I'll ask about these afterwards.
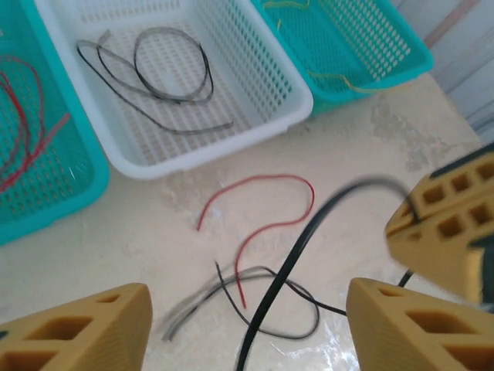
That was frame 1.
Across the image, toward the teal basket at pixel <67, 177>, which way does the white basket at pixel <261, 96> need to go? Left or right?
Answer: left
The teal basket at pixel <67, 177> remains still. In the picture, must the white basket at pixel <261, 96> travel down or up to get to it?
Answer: down
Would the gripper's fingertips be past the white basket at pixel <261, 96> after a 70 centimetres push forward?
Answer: Yes.
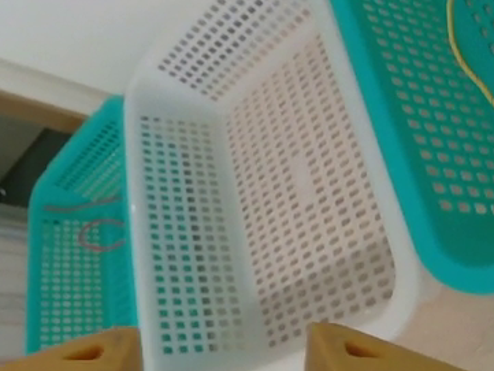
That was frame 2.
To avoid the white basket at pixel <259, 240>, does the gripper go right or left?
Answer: left
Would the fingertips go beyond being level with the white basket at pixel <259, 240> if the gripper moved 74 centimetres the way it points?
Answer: Yes.
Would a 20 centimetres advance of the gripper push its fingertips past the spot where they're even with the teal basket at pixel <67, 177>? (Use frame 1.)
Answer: No.
